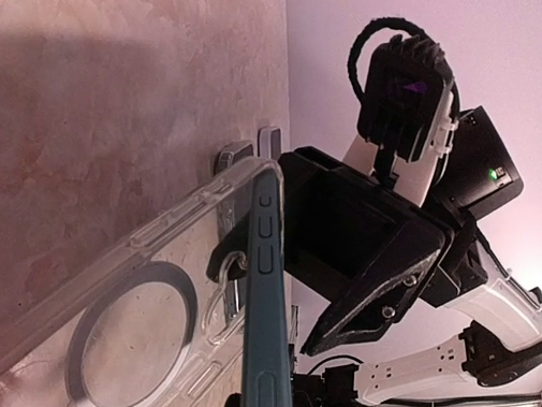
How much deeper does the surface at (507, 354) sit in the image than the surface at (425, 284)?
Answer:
20.9 cm
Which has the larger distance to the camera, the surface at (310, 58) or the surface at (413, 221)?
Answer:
the surface at (310, 58)
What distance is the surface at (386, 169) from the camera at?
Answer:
18.9 cm
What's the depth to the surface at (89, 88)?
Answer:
11.7 cm
